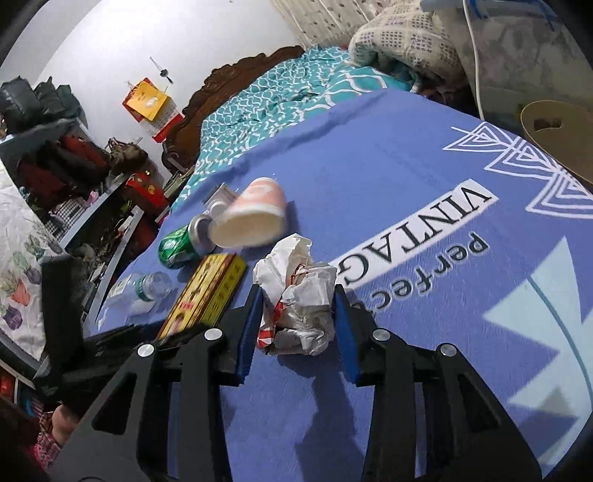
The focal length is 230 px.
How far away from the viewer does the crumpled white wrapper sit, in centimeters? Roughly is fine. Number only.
11

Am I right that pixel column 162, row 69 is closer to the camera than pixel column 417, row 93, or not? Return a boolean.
false

